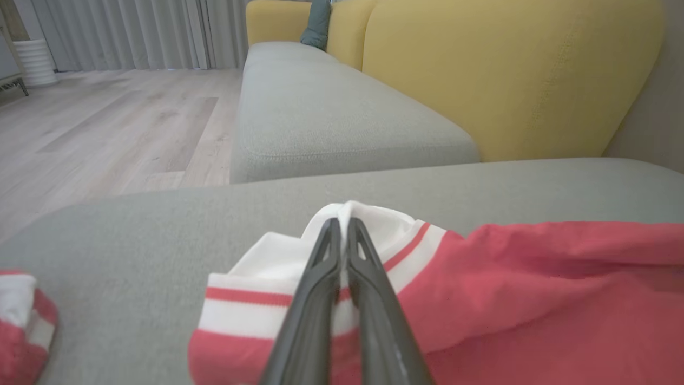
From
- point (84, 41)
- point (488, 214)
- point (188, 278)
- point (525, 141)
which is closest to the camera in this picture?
point (188, 278)

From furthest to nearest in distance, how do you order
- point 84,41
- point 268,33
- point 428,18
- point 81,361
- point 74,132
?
point 84,41 > point 268,33 > point 74,132 > point 428,18 > point 81,361

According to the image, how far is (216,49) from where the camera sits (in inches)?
120.82

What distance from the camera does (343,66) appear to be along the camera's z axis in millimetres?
1319

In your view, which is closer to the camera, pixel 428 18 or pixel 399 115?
pixel 399 115

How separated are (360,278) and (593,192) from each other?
422 mm

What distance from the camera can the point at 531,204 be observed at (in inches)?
11.83

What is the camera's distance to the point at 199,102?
1.941 meters

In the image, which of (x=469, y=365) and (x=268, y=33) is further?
(x=268, y=33)

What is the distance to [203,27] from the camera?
9.581ft

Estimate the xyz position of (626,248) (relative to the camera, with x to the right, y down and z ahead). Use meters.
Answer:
(0.195, 0.038, 0.170)

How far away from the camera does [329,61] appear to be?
4.867 feet

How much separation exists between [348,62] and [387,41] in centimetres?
51.4

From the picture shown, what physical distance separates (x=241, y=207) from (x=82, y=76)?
11.925 ft

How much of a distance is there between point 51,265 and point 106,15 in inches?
149.20

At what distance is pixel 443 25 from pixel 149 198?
876 mm

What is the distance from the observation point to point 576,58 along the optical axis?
1.597ft

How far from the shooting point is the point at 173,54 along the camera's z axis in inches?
116.82

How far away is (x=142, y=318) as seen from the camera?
0.558 ft

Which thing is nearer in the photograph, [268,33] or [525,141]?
[525,141]

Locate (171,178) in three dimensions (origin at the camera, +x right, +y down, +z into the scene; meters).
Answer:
(-0.674, -0.056, 1.034)

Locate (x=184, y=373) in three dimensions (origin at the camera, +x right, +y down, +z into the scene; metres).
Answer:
(-0.090, 0.104, 0.143)

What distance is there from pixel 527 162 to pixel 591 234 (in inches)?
11.59
